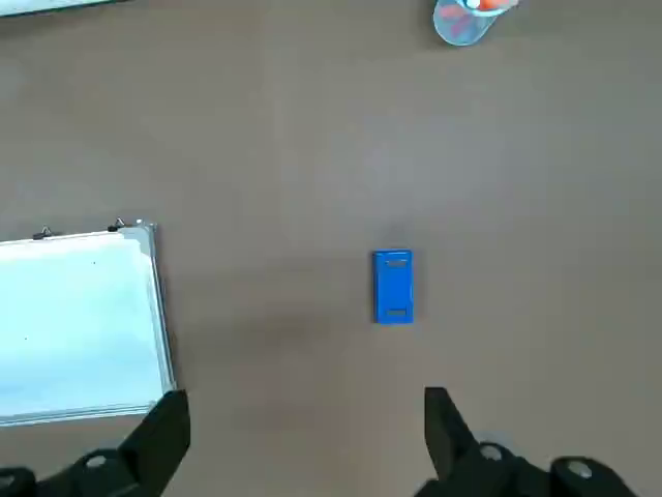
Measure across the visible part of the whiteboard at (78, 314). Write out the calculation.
Real size ≈ 29.4 cm
Edges: (72, 235), (88, 417)
Size in pixels = √((88 − 72)² + (417 − 235)²) = 183 px
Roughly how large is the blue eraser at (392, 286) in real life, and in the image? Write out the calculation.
Real size ≈ 10.9 cm
Edges: (392, 250), (394, 323)
Size in pixels = √((394 − 392)² + (323 − 250)²) = 73 px
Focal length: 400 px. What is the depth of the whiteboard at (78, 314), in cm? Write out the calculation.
Depth = focal length × real size / size in pixels = 400 × 29.4 / 183 = 64.3 cm
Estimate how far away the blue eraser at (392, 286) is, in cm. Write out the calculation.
Depth = focal length × real size / size in pixels = 400 × 10.9 / 73 = 59.7 cm
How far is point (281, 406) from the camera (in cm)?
63.9
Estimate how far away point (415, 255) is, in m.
0.608
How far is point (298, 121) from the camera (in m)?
0.592
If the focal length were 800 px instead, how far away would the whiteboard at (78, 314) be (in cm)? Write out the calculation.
Depth = focal length × real size / size in pixels = 800 × 29.4 / 183 = 128.5 cm
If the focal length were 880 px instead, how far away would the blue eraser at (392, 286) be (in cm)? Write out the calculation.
Depth = focal length × real size / size in pixels = 880 × 10.9 / 73 = 131.4 cm
